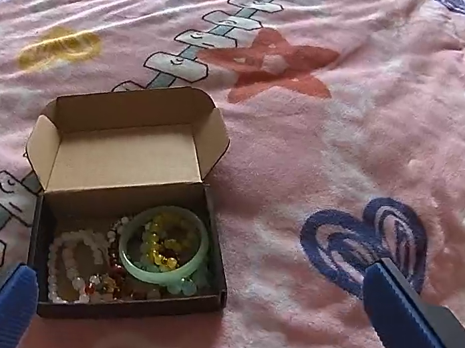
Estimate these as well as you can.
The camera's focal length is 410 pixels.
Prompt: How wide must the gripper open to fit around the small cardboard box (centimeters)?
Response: It measures about 15.3 centimeters.

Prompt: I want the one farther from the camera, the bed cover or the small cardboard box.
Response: I think the bed cover.

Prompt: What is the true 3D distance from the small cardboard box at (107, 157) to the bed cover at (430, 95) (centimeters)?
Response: Roughly 38.6 centimeters in a straight line.

